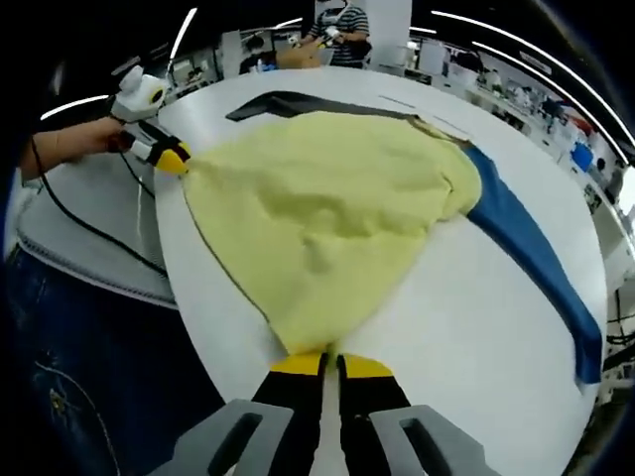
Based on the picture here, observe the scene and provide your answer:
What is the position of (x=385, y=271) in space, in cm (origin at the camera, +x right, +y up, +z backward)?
(4.1, -1.1, -14.6)

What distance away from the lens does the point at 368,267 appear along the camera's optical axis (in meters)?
0.15

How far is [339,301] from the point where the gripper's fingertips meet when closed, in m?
0.03

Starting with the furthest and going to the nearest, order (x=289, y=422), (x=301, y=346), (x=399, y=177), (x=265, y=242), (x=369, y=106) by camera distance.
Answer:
(x=369, y=106), (x=399, y=177), (x=265, y=242), (x=301, y=346), (x=289, y=422)

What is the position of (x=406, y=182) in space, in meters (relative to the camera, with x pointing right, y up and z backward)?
(0.079, 0.073, -0.193)

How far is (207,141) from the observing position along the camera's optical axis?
0.30m

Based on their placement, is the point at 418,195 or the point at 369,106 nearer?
the point at 418,195

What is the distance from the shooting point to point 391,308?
133 millimetres

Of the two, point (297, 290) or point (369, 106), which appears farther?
point (369, 106)

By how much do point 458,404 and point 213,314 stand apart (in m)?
0.18

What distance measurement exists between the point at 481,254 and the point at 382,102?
43.9 cm

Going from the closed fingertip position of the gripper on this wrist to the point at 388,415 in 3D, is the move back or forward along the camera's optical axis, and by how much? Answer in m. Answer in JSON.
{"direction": "back", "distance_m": 0.074}

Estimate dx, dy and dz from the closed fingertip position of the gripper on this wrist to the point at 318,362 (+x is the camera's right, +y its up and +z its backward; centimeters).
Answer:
(-1.6, 0.2, 3.3)

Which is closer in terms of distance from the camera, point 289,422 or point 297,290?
point 289,422

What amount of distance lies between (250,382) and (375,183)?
0.20 meters

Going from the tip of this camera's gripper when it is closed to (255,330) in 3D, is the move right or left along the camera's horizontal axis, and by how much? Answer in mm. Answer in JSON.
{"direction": "left", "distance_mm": 60}

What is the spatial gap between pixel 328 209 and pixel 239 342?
125 millimetres

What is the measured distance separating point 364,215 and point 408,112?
376mm

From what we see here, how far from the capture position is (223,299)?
0.14 meters

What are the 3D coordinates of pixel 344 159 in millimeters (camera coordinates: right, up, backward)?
(19, 108, -218)

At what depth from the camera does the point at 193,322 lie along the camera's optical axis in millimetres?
132

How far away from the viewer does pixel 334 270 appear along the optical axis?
5.74 inches

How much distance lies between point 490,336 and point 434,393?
6.2cm

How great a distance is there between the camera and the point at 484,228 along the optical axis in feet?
0.57

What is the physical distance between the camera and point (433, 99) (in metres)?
0.48

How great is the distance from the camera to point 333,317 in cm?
13.0

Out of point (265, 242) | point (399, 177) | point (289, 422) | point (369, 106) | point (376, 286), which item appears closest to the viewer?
point (289, 422)
